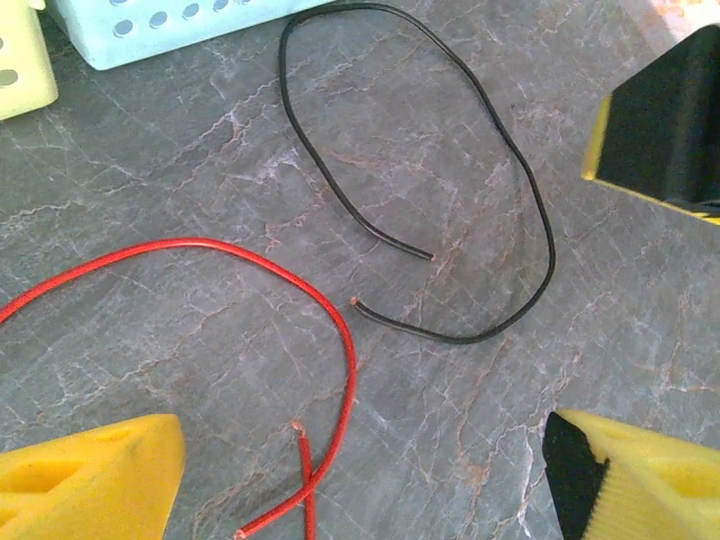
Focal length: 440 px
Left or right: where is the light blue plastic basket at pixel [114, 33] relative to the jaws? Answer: Left.
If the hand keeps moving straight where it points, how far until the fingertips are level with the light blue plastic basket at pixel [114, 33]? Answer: 0.122 metres.
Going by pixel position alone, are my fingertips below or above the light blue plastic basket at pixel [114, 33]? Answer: Below.
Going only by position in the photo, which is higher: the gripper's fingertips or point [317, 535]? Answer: The gripper's fingertips.
